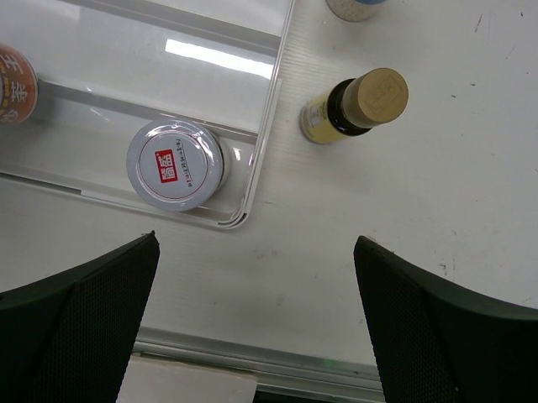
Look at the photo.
1. To pick up the jar at (x=178, y=163), how wide is it across? A rough figure will do.
Approx. 6cm.
2. Tell me the distance from the viewpoint to the tray. A rough figure will do.
Approx. 29cm.
3. I'd like to know the distance between the bottle at (x=368, y=101) and the jar at (x=178, y=163). A rough figure will do.
Approx. 12cm.
